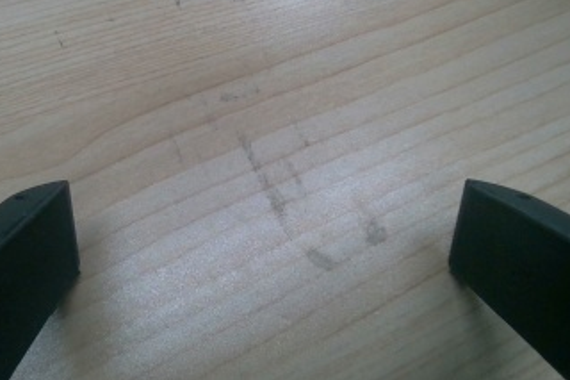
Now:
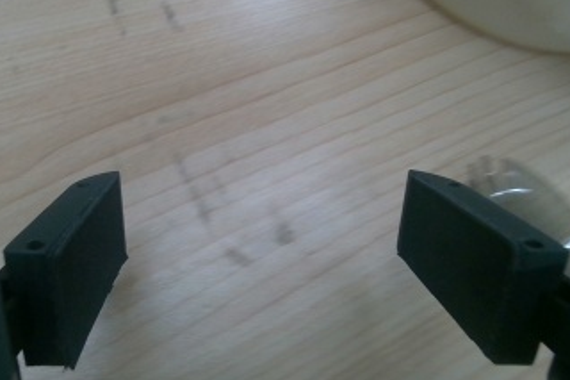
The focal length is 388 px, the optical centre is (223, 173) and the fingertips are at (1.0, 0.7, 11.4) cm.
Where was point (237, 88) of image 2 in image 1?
[309, 62]
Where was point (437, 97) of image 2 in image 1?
[554, 70]
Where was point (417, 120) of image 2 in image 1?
[530, 97]
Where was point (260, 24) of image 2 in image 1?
out of view
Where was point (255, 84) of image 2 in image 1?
[330, 58]
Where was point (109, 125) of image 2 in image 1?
[165, 104]
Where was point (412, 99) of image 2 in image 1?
[521, 72]
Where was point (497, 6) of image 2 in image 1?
out of view
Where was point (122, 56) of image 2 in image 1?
[176, 27]
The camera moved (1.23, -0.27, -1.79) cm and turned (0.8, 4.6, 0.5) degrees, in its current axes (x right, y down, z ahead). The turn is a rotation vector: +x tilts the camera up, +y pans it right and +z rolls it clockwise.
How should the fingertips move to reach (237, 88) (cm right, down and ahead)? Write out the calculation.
In image 1: (309, 62)
Lens distortion: small
Without the rotation = (309, 62) rotated by (-0.8, -4.6, -0.5) degrees = (276, 69)
Shift in x = 276 - 237 = 39 px
Pixels from centre = 276 - 223 = 53 px
Depth = (focal length * move right - pixels from centre * move ahead) / shift = (388 * 1.23 - 53 * (-1.79)) / 39 = (477.24 - (-94.87)) / 39 = 572.11 / 39 = 14.7 cm
Right of the camera = (x - centre x) * depth / focal length = (237 - 223) * 14.7 / 388 = 0.5 cm
Down from the camera = (y - centre y) * depth / focal length = (88 - 173) * 14.7 / 388 = -3.2 cm
Offset = (right, down, depth) - fingertips = (0.5, -3.2, 14.7) - (1.0, 0.7, 11.4) = (-0.5, -3.9, 3.3) cm
Between the fingers? no
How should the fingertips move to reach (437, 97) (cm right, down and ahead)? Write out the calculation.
In image 1: (554, 70)
Lens distortion: small
Without the rotation = (554, 70) rotated by (-0.8, -4.6, -0.5) degrees = (502, 79)
Shift in x = 502 - 437 = 65 px
Pixels from centre = 502 - 223 = 279 px
Depth = (focal length * move right - pixels from centre * move ahead) / shift = (388 * 1.23 - 279 * (-1.79)) / 65 = (477.24 - (-499.41)) / 65 = 976.65 / 65 = 15.0 cm
Right of the camera = (x - centre x) * depth / focal length = (437 - 223) * 15.0 / 388 = 8.3 cm
Down from the camera = (y - centre y) * depth / focal length = (97 - 173) * 15.0 / 388 = -2.9 cm
Offset = (right, down, depth) - fingertips = (8.3, -2.9, 15.0) - (1.0, 0.7, 11.4) = (7.3, -3.6, 3.6) cm
Between the fingers? no
